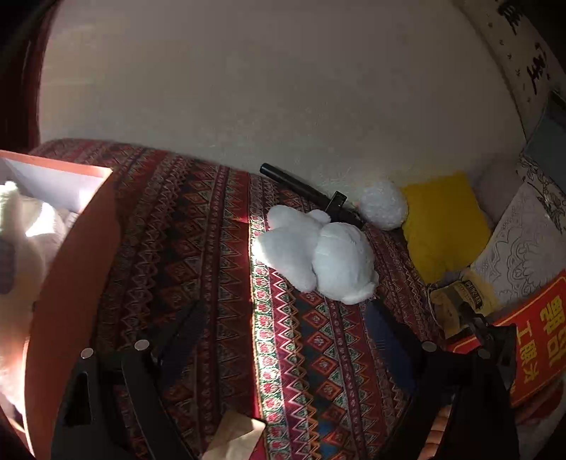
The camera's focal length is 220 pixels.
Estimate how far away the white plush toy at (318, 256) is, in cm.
32.7
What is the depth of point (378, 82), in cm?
39.9
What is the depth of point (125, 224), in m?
0.278
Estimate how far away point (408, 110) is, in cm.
45.5
